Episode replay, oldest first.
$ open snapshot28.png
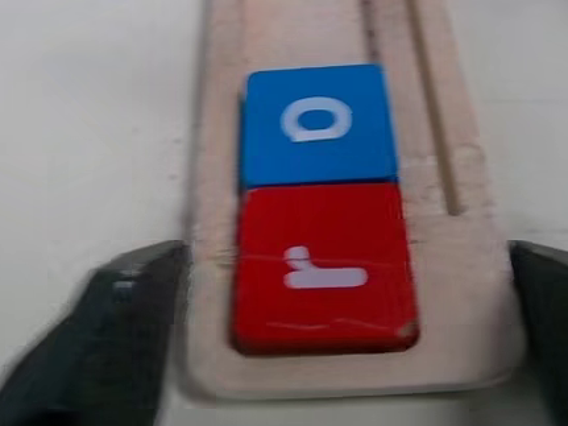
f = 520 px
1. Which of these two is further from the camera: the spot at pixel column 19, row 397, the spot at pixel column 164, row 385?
spot at pixel column 164, row 385
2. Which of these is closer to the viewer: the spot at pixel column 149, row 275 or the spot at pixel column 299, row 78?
spot at pixel column 149, row 275
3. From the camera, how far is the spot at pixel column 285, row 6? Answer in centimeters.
13.7
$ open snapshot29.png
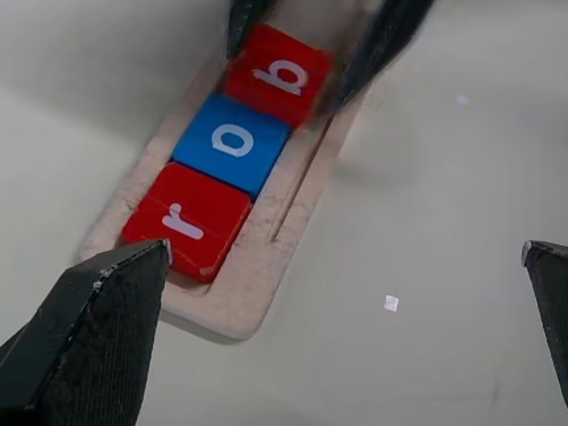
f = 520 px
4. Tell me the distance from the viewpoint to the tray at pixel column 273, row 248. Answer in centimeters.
16.5
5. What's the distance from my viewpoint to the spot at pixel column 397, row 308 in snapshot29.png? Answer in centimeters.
16.2
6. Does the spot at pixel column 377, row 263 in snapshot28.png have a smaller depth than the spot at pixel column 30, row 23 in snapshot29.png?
Yes.
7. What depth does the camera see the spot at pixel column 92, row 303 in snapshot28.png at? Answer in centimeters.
7.2
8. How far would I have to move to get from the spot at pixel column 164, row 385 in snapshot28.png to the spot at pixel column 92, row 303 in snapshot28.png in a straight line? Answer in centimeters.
2.5
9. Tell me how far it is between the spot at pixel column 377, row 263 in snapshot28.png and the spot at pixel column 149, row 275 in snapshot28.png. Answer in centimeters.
3.8
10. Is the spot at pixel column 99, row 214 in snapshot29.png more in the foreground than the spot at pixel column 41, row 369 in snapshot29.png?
No.
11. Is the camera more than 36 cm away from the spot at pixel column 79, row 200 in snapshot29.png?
No.
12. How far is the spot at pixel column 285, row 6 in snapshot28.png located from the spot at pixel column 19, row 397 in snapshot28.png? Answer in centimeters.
11.2
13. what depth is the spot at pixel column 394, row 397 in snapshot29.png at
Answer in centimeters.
14.9
